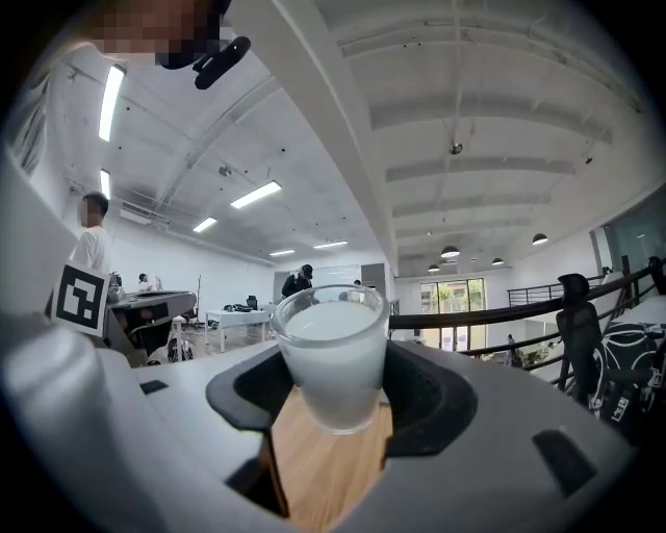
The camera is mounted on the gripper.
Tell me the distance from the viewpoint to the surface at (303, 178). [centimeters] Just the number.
335.1

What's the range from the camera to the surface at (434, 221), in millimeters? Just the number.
4916

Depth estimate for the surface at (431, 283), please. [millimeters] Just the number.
7406

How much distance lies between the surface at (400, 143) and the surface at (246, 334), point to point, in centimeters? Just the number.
619.3

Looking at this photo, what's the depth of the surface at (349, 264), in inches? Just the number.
255.1

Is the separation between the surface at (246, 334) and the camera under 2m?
no

